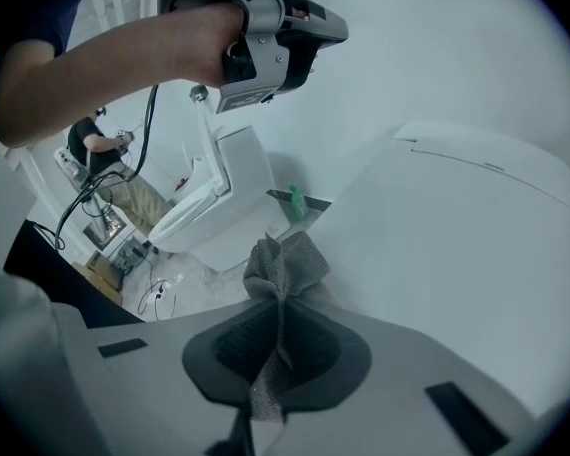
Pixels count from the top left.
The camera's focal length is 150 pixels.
Less than 0.07 metres between the lens and pixel column 402, row 214? No
What's the camera depth reading for pixel column 186, row 143 in meters? The depth is 1.664 metres.
Does pixel column 185, row 191 sit beyond the 3 metres mark from the camera? No
What's the 3D distance pixel column 300, row 154 to pixel column 227, row 121 in meters? Around 0.762 metres, point to point.
